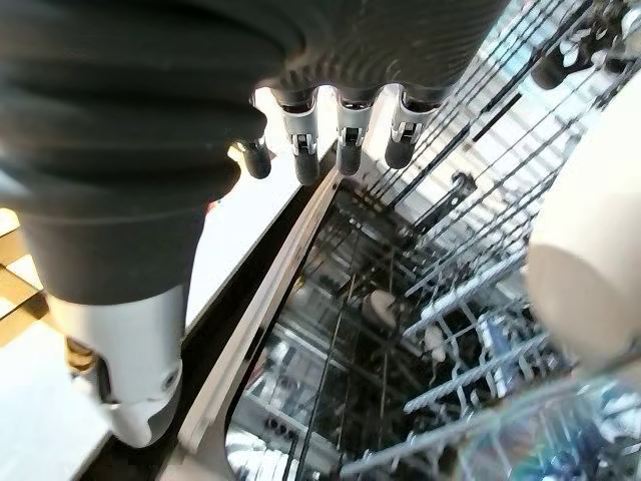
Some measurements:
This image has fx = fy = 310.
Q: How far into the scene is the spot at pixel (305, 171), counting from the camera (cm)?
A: ~19.1 centimeters
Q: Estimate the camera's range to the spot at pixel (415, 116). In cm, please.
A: ~13.9 centimeters
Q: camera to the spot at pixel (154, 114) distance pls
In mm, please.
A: ~48 millimeters
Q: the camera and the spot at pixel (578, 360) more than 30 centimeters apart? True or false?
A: false
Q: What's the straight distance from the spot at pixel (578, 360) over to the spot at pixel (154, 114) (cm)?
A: ~18.2 centimeters
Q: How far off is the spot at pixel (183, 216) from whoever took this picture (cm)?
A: ~5.9 centimeters
